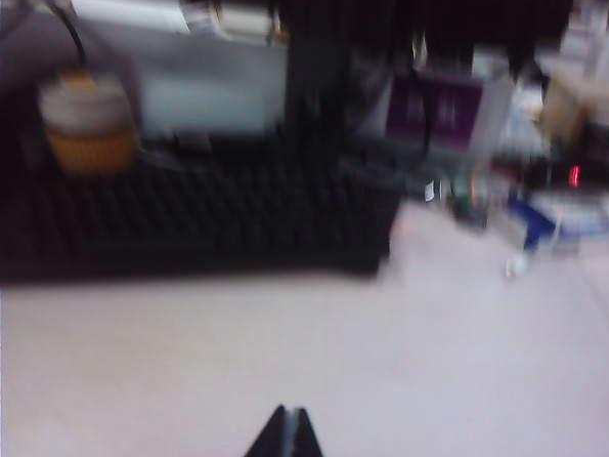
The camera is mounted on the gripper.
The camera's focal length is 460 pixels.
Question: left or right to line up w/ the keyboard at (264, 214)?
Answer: left

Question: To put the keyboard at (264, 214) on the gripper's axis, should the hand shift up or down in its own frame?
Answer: down

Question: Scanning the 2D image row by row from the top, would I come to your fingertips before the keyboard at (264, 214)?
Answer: no

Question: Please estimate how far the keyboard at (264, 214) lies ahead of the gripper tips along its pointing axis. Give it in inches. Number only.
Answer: 13.2

